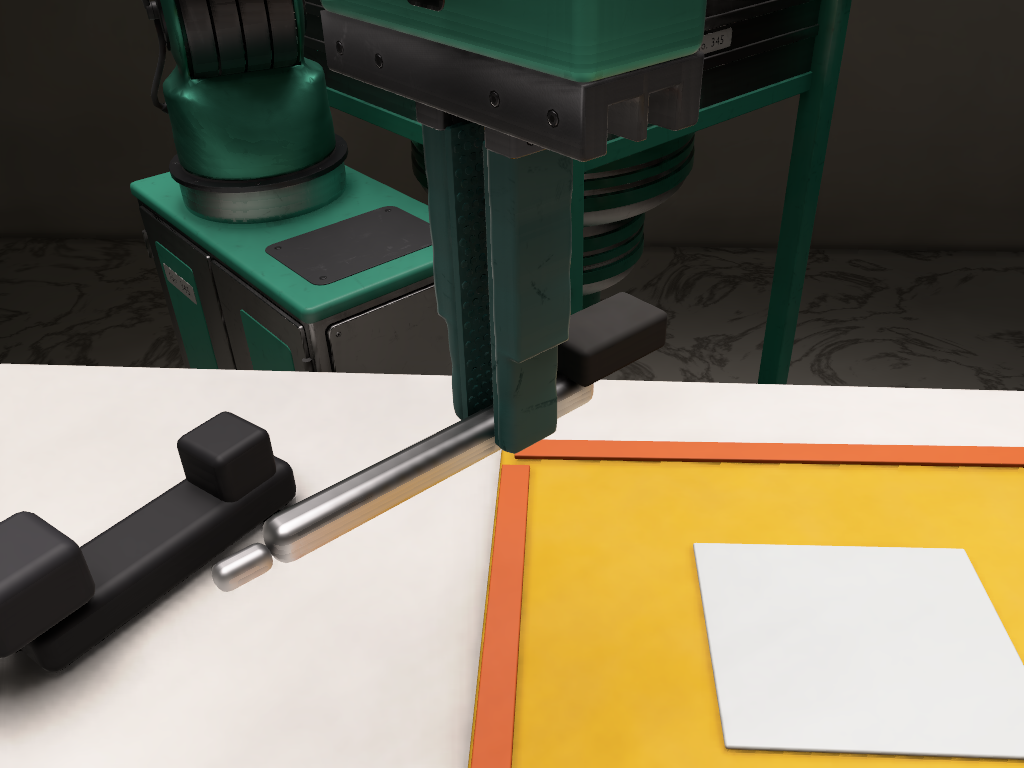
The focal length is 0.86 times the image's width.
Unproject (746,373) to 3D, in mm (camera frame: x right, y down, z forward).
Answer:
(537, -24, 2039)

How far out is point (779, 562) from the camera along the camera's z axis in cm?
49.0

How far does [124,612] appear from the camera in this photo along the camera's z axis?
0.47 m

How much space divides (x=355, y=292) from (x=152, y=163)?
212.9 centimetres

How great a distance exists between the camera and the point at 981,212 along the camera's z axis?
246.9 centimetres

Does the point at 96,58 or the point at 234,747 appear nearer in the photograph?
the point at 234,747

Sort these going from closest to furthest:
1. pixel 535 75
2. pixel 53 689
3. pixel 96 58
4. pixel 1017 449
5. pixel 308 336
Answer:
pixel 535 75, pixel 53 689, pixel 1017 449, pixel 308 336, pixel 96 58

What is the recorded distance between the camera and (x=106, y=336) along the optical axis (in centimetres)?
224.8

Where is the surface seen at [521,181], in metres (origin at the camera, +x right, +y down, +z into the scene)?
(0.003, -0.062, 0.274)

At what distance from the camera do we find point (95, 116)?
253.0 cm

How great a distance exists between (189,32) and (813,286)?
1933 millimetres

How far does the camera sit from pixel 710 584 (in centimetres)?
47.8

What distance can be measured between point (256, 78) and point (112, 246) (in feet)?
6.86

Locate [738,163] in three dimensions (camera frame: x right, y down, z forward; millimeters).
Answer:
(623, -607, 2450)

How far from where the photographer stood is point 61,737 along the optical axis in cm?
42.2

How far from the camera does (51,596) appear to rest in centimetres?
42.8

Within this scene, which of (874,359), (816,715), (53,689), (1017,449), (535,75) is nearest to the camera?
(535,75)

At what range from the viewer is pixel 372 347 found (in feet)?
2.61

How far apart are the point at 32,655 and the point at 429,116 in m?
0.34

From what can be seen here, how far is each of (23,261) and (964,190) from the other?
8.834ft

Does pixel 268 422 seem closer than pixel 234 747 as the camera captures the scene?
No

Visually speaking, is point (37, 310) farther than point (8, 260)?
No

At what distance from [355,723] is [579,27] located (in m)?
0.34
